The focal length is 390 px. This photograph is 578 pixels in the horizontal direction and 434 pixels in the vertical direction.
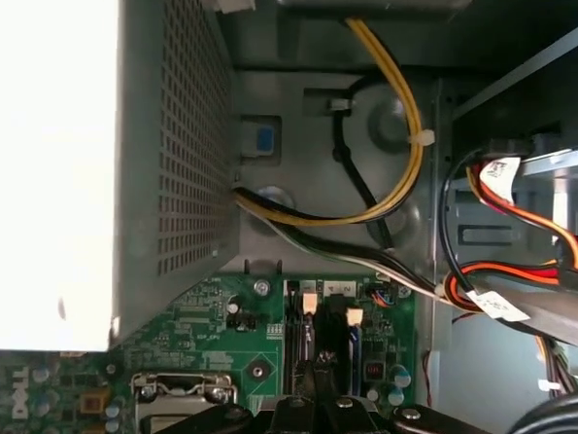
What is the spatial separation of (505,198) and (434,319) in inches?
3.46

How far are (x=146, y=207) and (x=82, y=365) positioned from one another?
0.170 m

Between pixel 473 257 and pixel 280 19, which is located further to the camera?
pixel 473 257

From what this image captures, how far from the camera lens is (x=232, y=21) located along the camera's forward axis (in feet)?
0.520

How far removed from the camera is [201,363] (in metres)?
0.195

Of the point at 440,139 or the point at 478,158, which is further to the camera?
the point at 440,139

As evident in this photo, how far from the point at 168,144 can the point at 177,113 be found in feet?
0.033

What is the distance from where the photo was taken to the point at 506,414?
0.702 ft

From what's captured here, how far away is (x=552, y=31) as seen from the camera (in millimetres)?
147

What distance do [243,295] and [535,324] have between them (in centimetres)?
12.7

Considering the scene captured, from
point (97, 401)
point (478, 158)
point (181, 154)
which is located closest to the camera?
point (181, 154)

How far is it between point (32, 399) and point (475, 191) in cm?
23.5

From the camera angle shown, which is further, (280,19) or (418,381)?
(418,381)

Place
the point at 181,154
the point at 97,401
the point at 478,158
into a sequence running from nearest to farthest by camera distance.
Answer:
the point at 181,154, the point at 478,158, the point at 97,401

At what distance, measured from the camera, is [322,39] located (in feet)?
0.564

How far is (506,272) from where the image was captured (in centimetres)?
14.9

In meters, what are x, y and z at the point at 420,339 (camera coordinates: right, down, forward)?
(0.071, 0.066, 0.206)

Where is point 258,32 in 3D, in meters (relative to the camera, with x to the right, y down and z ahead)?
(-0.013, -0.080, 0.168)

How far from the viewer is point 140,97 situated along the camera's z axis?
6.2 centimetres

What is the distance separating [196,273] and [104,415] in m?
0.138

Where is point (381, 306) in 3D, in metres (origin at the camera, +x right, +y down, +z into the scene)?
(0.047, 0.046, 0.197)

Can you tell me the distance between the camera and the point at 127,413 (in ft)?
0.628

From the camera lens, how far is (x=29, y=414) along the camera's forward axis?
0.634 ft
